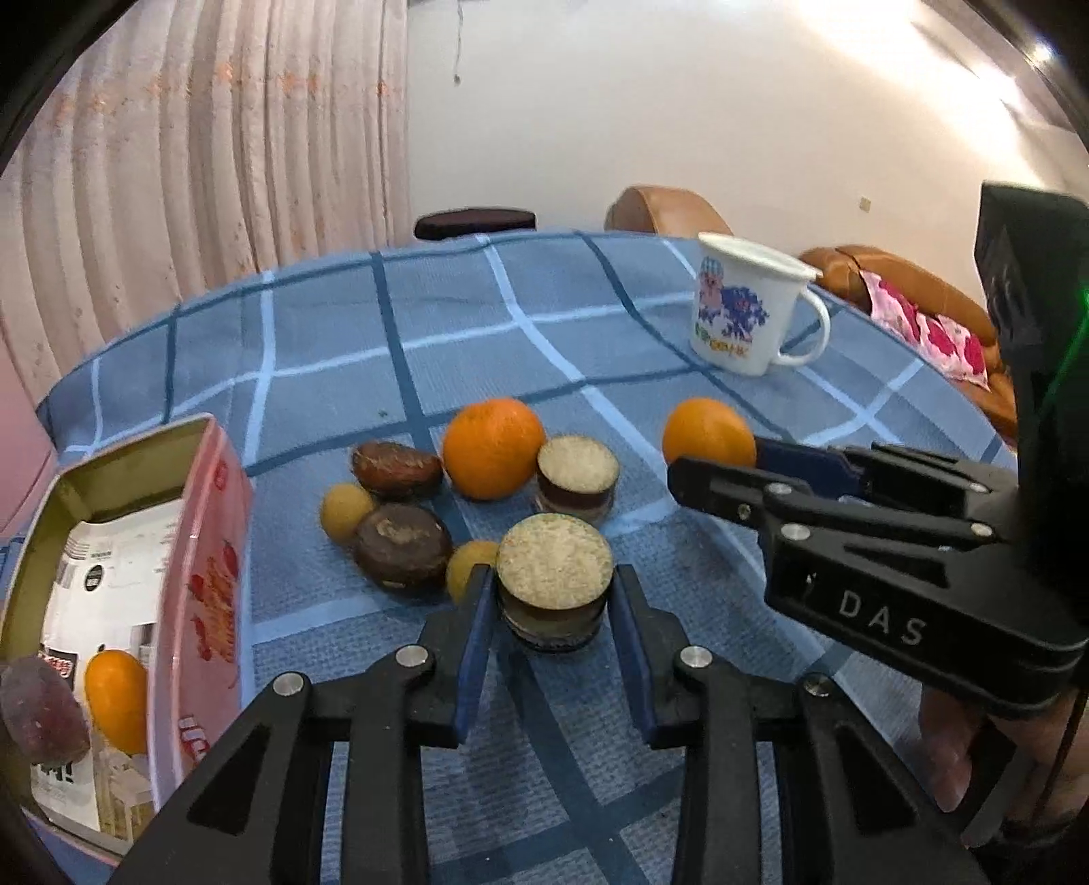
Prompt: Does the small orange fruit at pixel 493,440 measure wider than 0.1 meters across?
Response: No.

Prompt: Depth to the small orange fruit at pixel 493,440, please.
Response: Around 0.169 meters.

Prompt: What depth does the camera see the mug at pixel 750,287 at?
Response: Around 0.249 meters.

